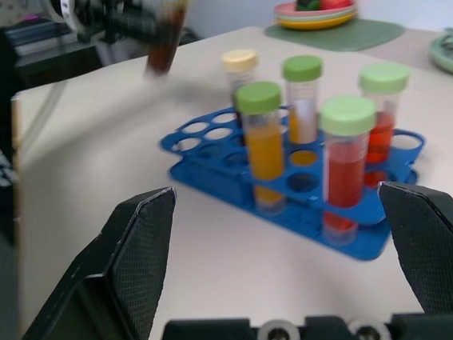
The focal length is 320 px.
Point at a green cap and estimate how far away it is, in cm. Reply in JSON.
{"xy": [347, 115], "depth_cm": 19.7}
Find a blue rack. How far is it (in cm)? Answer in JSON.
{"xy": [213, 167], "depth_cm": 30.1}
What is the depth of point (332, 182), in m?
0.230
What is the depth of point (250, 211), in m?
0.301
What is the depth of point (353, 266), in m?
0.243
